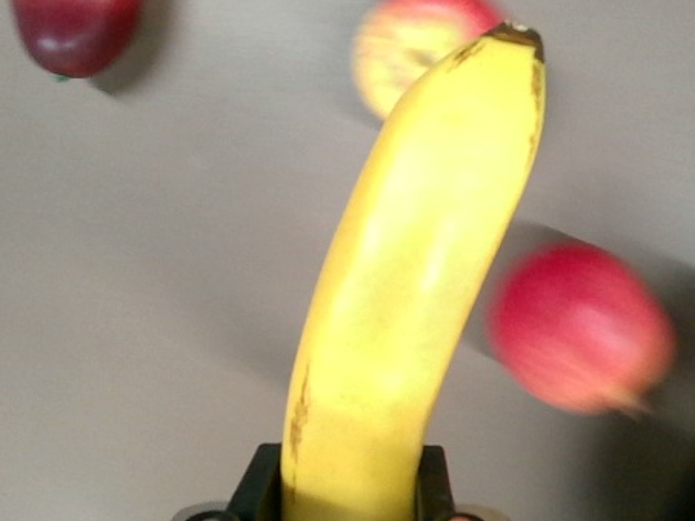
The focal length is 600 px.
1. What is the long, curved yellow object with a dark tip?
It is a banana.
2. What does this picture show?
A gripper is holding a yellow banana above a plain grey surface with three roundish reddish fruits on it.
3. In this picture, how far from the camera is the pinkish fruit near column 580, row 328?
Maybe 25 cm.
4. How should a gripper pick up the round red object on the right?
Close the fingers gently around its opposite sides so that it is neither bruised nor sent rolling.
